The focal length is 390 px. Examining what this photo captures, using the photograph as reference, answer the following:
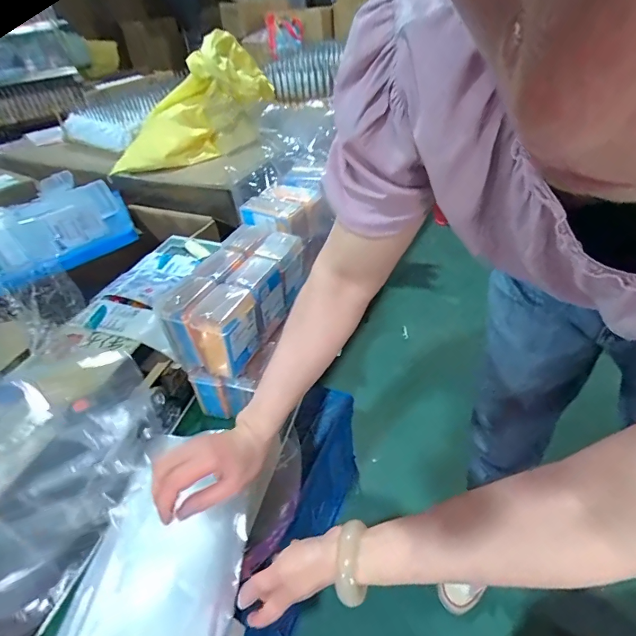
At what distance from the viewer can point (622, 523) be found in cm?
24.6

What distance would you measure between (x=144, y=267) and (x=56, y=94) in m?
2.113

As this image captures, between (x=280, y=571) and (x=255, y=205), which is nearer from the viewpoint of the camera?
(x=280, y=571)

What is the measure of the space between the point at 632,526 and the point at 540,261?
18.7 cm

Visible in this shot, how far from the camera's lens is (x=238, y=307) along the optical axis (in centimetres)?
49.8

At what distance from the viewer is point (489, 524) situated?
30.5 centimetres

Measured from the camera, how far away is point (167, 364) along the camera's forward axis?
0.576 meters

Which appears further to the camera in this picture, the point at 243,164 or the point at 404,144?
the point at 243,164

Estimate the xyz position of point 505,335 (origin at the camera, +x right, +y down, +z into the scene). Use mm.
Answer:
(308, 29, 646)

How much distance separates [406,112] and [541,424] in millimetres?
601

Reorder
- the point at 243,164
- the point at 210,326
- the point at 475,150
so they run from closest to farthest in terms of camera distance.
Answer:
the point at 475,150
the point at 210,326
the point at 243,164

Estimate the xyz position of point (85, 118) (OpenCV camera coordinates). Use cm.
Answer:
(-75.5, -64.8, 127.5)

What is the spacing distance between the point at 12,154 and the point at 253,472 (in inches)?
56.53

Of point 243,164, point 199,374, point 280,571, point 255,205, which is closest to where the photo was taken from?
point 280,571

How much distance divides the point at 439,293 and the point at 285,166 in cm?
97.8

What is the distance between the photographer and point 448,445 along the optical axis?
126.3 cm

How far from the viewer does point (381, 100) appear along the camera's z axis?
0.893 feet

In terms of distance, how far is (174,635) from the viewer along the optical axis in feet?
1.333

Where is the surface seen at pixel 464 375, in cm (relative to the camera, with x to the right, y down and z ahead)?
(52.4, 20.6, 140.9)

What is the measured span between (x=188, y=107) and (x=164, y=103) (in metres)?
0.153

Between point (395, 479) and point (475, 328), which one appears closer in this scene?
point (395, 479)

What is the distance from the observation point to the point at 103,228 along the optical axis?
80.2 cm

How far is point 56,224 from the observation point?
721mm
